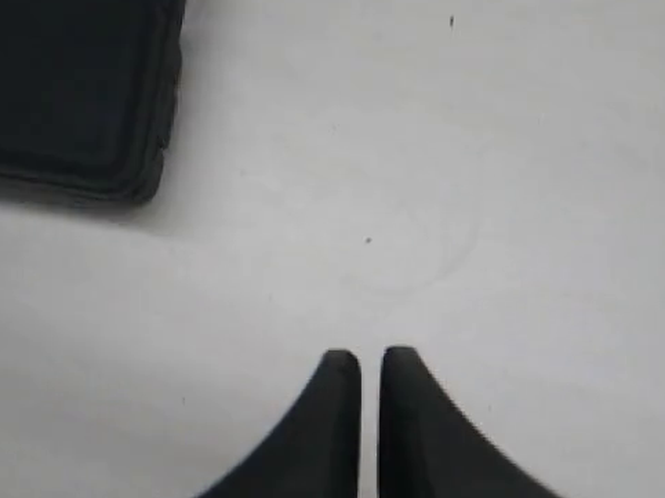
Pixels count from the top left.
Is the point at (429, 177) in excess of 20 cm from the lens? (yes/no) Yes
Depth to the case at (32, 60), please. 28 cm
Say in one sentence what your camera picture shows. The picture shows two dark gripper fingers over a mostly bare, pale surface, with part of a dark case-like object at the upper left.
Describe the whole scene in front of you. A pale, whitish surface with a few small dark specks and marks fills most of the view. A dark, rounded-corner object that looks like a case or tray is partly visible in the upper left corner. Two dark gripper fingers reach in from the bottom edge, close together with a narrow gap between them.
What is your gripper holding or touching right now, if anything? Nothing that can be seen.
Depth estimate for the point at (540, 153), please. 34 cm
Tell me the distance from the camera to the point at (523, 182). 33 cm
